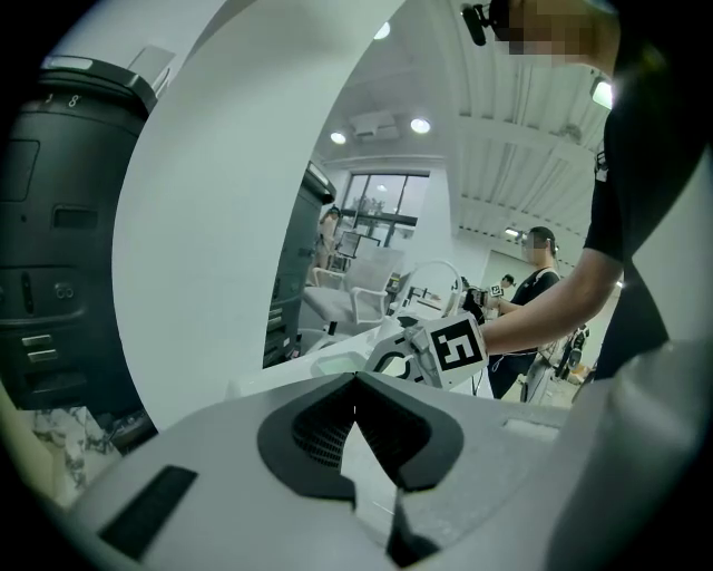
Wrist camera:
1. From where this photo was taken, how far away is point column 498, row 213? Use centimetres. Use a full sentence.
The camera sees point column 498, row 213 at a depth of 271 cm.
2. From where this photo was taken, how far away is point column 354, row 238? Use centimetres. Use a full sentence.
The camera sees point column 354, row 238 at a depth of 324 cm.
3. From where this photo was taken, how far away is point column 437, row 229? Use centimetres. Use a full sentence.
The camera sees point column 437, row 229 at a depth of 475 cm.
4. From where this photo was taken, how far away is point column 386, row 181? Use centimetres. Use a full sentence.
The camera sees point column 386, row 181 at a depth of 554 cm.
